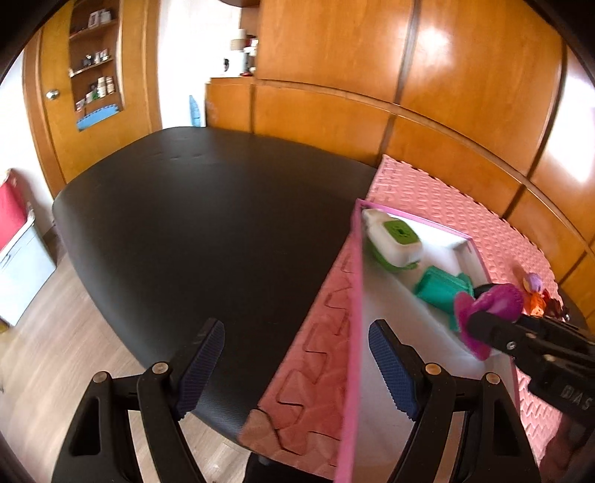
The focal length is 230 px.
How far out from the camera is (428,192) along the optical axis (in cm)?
39.1

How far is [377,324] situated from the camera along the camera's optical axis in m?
0.107

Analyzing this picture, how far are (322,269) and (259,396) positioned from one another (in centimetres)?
14.4

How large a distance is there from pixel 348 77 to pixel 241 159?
32.3cm

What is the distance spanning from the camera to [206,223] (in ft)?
0.961

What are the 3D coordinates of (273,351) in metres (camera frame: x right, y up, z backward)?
(-0.019, -0.075, -0.175)

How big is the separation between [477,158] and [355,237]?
1.486 ft

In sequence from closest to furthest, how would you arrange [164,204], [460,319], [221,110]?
[460,319] < [164,204] < [221,110]

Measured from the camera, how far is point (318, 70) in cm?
41.2

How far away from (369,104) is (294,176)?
0.916 ft

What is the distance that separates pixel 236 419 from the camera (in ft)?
0.434

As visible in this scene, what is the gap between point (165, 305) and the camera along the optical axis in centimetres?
20.4

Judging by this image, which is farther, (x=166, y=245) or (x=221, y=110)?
(x=221, y=110)

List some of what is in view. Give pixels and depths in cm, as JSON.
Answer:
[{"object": "black tabletop", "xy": [204, 223], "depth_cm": 29.3}]

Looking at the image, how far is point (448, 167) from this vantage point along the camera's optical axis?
42.9 centimetres

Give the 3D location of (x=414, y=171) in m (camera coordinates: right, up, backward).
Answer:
(0.275, 0.205, -0.453)

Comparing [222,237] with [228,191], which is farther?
[228,191]

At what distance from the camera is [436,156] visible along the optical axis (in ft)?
1.409
